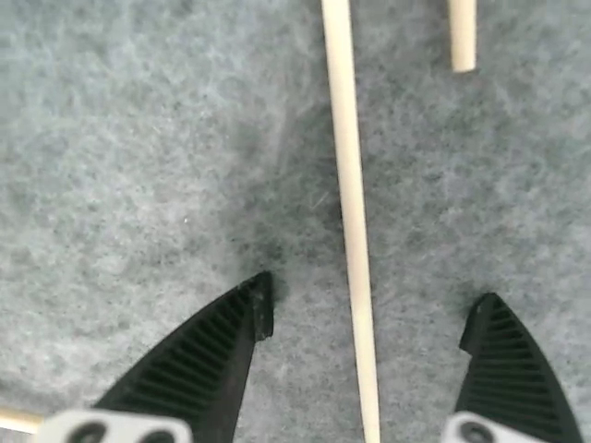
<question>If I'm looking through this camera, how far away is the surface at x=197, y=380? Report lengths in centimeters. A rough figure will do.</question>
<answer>approx. 9cm</answer>
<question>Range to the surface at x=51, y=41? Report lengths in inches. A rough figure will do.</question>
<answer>approx. 4in</answer>
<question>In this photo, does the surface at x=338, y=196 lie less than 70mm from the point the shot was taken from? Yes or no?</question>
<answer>no</answer>
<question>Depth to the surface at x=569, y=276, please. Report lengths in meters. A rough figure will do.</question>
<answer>approx. 0.11m</answer>
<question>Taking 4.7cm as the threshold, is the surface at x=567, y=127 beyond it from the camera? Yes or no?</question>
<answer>yes</answer>
